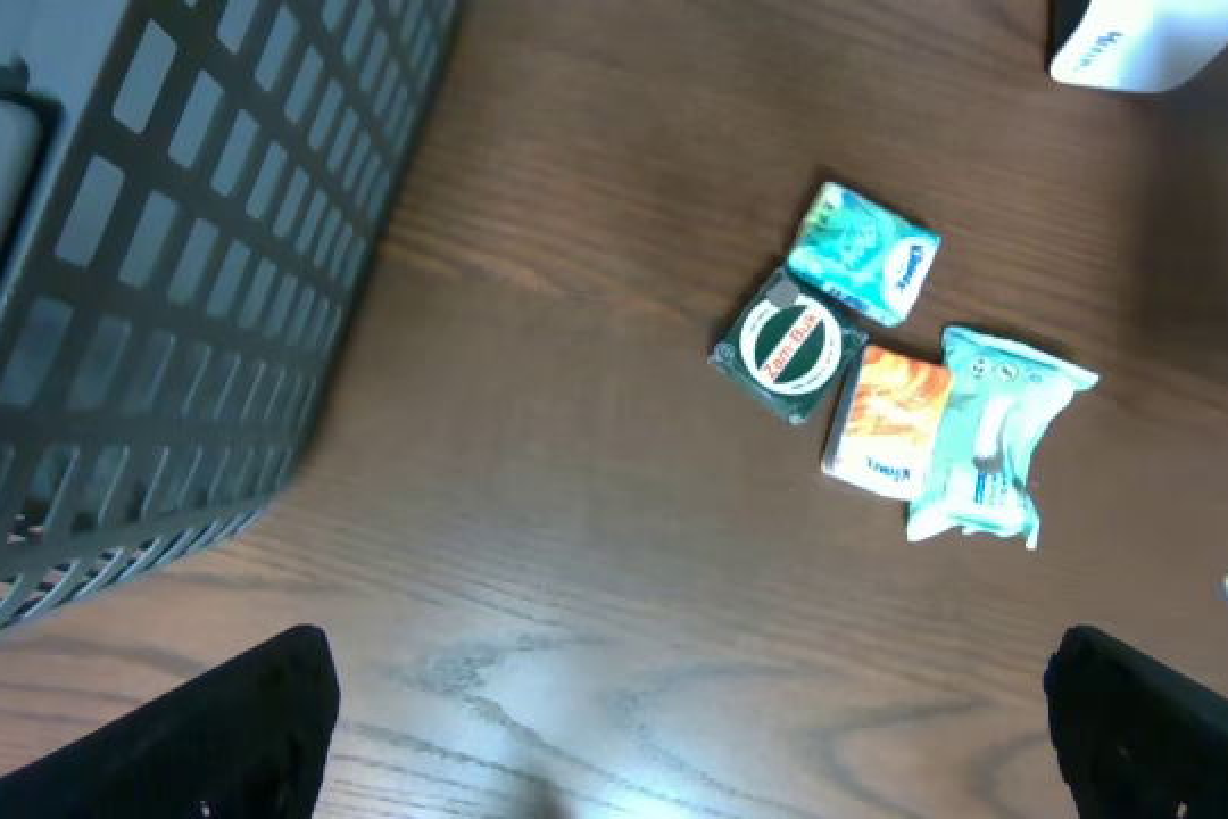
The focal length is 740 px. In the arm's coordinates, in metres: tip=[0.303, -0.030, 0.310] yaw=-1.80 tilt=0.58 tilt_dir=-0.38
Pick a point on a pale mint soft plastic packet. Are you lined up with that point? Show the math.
Pale mint soft plastic packet: pixel (1015, 385)
Going straight down, the gripper lands at: (623, 533)
Gap right in the picture ≈ 0.208 m
Gap up in the picture ≈ 0.084 m
Picture right, in the arm's axes = (cos(yaw), sin(yaw)) = (cos(-1.80), sin(-1.80)) = (-0.227, -0.974)
Picture up, in the arm's axes = (-sin(yaw), cos(yaw)) = (0.974, -0.227)
Move = gap right × picture right + gap up × picture up = 0.208 × (-0.227, -0.974) + 0.084 × (0.974, -0.227) = (0.035, -0.222) m
New position = tip + move = (0.303, -0.030) + (0.035, -0.222) = (0.338, -0.252) m
Length of the move = √(0.035² + (-0.222)²) = 0.225 m
Lined up (within 0.02 m)? 0.225 ≥ 0.02, so no
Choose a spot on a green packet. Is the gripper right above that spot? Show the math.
Green packet: pixel (787, 349)
Going straight down, the gripper lands at: (623, 533)
Gap right in the picture ≈ 0.085 m
Gap up in the picture ≈ 0.101 m
Picture right, in the arm's axes = (cos(yaw), sin(yaw)) = (cos(-1.80), sin(-1.80)) = (-0.227, -0.974)
Picture up, in the arm's axes = (-sin(yaw), cos(yaw)) = (0.974, -0.227)
Move = gap right × picture right + gap up × picture up = 0.085 × (-0.227, -0.974) + 0.101 × (0.974, -0.227) = (0.079, -0.106) m
New position = tip + move = (0.303, -0.030) + (0.079, -0.106) = (0.382, -0.136) m
Length of the move = √(0.079² + (-0.106)²) = 0.132 m
Lined up (within 0.02 m)? 0.132 ≥ 0.02, so no
